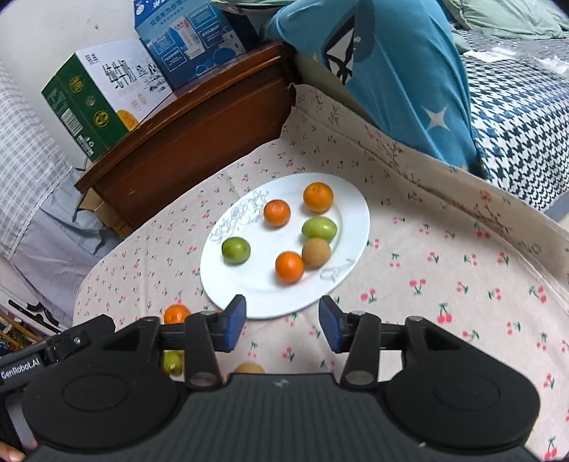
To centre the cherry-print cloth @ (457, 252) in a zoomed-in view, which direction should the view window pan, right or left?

right

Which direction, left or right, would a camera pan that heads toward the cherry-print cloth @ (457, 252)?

right

